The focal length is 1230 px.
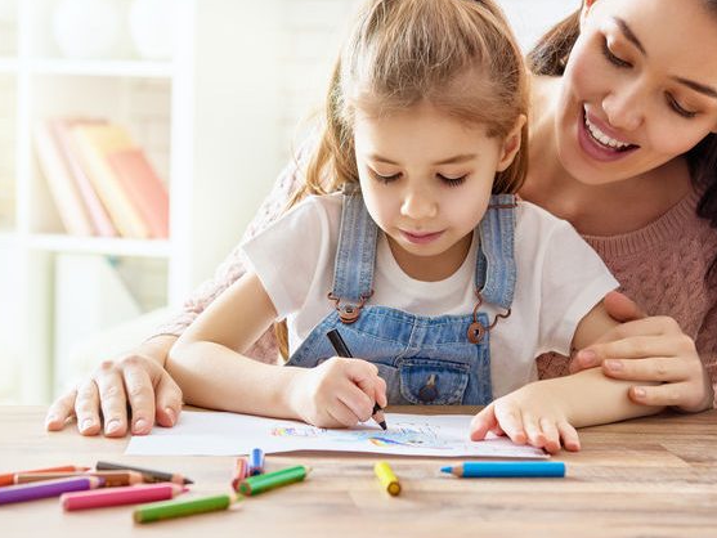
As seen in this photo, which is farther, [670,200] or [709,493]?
[670,200]

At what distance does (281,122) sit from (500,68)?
6.92 feet

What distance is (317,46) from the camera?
138 inches

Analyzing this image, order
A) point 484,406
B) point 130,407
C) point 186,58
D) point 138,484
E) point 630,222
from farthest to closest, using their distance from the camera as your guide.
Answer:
point 186,58, point 630,222, point 484,406, point 130,407, point 138,484

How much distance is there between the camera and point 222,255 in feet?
11.2

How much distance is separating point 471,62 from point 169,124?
227 centimetres

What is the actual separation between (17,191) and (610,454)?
254cm

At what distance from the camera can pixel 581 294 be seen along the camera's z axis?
62.5 inches

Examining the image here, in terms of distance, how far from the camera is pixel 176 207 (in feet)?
10.6

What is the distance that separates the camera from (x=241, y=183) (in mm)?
3432

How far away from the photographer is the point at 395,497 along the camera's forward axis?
3.43 feet

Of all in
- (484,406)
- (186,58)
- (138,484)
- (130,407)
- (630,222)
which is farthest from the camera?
(186,58)

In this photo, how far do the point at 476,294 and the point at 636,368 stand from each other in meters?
0.25

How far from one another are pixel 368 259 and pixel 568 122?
1.20 ft

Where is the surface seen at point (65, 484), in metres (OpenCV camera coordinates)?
(-0.24, 0.18, 1.01)

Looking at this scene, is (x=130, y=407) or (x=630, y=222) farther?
(x=630, y=222)

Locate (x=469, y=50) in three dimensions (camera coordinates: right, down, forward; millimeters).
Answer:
(133, -262, 1475)

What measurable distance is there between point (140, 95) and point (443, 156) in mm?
2335

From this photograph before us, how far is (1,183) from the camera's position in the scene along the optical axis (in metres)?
3.57

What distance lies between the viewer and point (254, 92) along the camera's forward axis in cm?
342

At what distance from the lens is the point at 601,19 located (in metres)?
1.62

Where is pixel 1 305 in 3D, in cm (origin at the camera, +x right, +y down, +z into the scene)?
(-101, 10, 347)

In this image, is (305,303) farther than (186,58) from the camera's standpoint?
No
